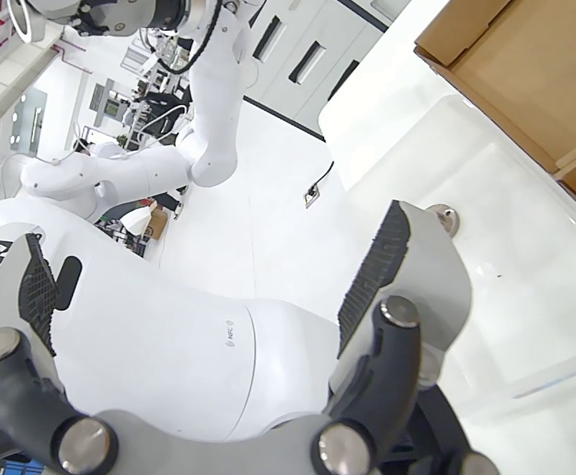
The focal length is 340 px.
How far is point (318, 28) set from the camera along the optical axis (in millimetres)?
856

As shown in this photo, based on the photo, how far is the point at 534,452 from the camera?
337 millimetres

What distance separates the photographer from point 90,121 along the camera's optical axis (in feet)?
15.534

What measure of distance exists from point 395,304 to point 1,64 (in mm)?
6162

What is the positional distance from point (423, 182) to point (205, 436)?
450 millimetres

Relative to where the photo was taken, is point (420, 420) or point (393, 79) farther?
point (393, 79)

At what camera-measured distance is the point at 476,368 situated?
1.316ft

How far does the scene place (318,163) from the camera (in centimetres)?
239.8

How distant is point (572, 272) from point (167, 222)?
5302 mm

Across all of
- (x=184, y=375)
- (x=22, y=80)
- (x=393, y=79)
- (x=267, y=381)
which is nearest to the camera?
(x=184, y=375)

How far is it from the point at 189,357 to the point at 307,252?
1764mm

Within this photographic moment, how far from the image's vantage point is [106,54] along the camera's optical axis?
172.49 inches

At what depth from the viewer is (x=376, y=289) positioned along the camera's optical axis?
89 mm

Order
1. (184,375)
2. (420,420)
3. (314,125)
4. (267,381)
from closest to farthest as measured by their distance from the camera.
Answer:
(420,420), (184,375), (267,381), (314,125)

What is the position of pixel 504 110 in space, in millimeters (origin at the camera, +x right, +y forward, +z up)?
(269, 463, 159)

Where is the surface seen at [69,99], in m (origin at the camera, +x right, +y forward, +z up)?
(-3.348, 4.548, 2.103)

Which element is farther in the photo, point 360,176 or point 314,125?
point 314,125

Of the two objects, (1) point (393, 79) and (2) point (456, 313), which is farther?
(1) point (393, 79)

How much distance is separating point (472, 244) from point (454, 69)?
11.09 inches

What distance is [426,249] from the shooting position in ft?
0.290

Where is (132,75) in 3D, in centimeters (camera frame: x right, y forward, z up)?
(-233.9, 460.7, 240.9)

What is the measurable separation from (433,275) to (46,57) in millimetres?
6101

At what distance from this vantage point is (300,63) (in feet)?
2.974
